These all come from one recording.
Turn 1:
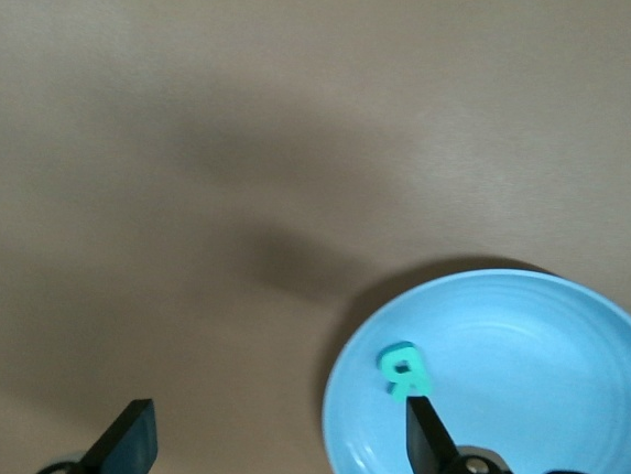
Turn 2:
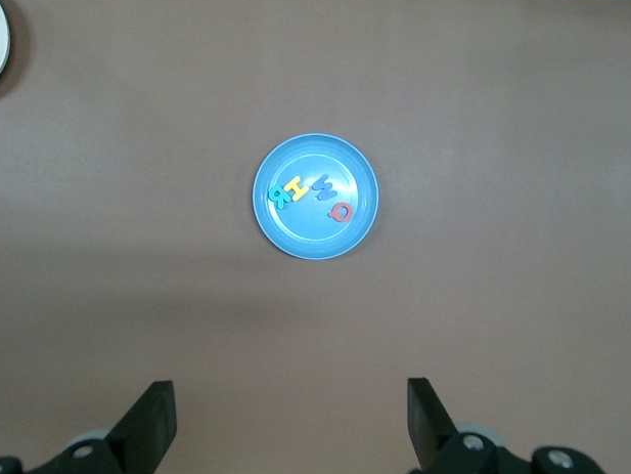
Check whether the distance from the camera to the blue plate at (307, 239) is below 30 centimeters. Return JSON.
{"answer": false}

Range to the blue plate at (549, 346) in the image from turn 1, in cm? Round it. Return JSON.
{"answer_cm": 25}

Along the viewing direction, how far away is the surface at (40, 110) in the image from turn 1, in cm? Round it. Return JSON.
{"answer_cm": 27}

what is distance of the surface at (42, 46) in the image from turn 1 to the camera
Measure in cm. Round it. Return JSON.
{"answer_cm": 26}

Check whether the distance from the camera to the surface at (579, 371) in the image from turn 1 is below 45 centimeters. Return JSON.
{"answer": true}

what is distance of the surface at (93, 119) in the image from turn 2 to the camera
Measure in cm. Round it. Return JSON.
{"answer_cm": 63}

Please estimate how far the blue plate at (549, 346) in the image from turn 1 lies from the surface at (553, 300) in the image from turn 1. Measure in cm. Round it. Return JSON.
{"answer_cm": 3}

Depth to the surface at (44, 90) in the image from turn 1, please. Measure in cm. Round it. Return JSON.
{"answer_cm": 27}

